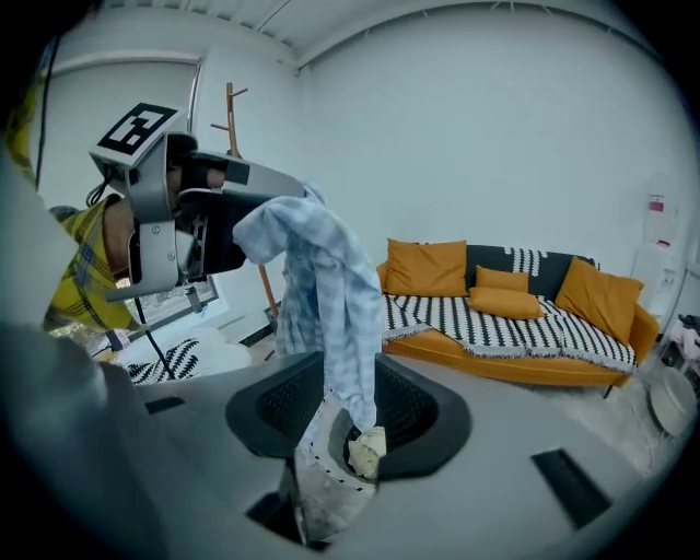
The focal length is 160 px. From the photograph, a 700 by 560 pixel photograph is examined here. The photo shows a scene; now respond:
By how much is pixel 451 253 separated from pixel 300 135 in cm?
173.2

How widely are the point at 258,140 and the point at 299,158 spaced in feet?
1.39

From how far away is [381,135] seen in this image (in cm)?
102.9

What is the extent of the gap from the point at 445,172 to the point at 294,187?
1.19 meters

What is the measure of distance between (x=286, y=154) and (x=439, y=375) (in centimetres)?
177.0

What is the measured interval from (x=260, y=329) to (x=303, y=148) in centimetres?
175.6

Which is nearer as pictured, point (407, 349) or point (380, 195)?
point (407, 349)

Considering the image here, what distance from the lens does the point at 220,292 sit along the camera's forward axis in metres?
1.07

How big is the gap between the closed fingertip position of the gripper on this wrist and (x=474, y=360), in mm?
758

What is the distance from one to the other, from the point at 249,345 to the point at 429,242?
163.1 cm

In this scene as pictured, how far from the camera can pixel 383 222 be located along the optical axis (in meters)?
1.28

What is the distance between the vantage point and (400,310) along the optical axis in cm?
85.5

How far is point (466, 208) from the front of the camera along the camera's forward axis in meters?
0.92

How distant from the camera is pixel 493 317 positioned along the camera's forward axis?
647 mm

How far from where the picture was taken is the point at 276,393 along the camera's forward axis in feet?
0.19

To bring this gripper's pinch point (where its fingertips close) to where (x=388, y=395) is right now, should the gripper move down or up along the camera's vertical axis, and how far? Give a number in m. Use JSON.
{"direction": "down", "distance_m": 0.019}

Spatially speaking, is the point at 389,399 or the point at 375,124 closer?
the point at 389,399

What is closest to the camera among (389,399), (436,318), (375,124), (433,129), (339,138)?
(389,399)

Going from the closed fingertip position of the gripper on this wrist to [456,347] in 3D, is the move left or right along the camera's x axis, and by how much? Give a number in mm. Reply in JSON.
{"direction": "right", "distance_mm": 454}

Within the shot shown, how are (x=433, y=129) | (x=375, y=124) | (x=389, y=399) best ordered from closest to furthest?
1. (x=389, y=399)
2. (x=433, y=129)
3. (x=375, y=124)

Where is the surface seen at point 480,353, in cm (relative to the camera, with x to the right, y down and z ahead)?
(52.6, 31.9, 53.5)

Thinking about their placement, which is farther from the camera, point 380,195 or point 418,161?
point 380,195

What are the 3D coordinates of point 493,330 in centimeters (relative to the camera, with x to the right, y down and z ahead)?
(63.6, 24.8, 58.4)

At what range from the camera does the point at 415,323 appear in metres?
0.75

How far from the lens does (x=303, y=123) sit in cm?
131.7

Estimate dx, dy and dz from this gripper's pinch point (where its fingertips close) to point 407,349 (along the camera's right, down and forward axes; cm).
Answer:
(28.0, 30.6, 63.4)

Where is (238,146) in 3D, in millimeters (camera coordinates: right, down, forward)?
(-844, -977, 919)
